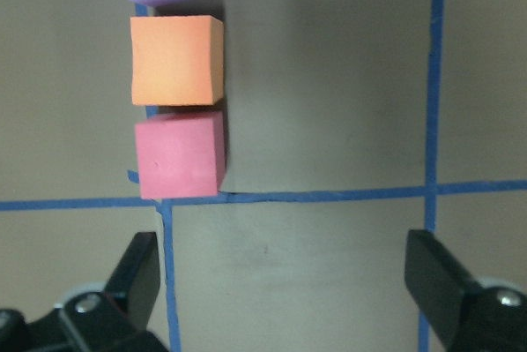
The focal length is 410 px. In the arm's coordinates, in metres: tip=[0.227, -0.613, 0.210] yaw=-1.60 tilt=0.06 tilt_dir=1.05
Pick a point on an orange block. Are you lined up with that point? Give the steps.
Orange block: pixel (177, 49)
Going straight down, the gripper lands at: (282, 142)
Gap right in the image ≈ -0.073 m
Gap up in the image ≈ 0.077 m
Image right, in the arm's axes = (cos(yaw), sin(yaw)) = (cos(-1.60), sin(-1.60)) = (-0.029, -1.000)
Image up, in the arm's axes = (-sin(yaw), cos(yaw)) = (1.000, -0.029)
Move = gap right × image right + gap up × image up = -0.073 × (-0.029, -1.000) + 0.077 × (1.000, -0.029) = (0.079, 0.071) m
New position = tip + move = (0.227, -0.613) + (0.079, 0.071) = (0.306, -0.542) m
Distance to move = √(0.079² + 0.071²) = 0.106 m
Lined up (within 0.02 m)? 0.106 ≥ 0.02, so no
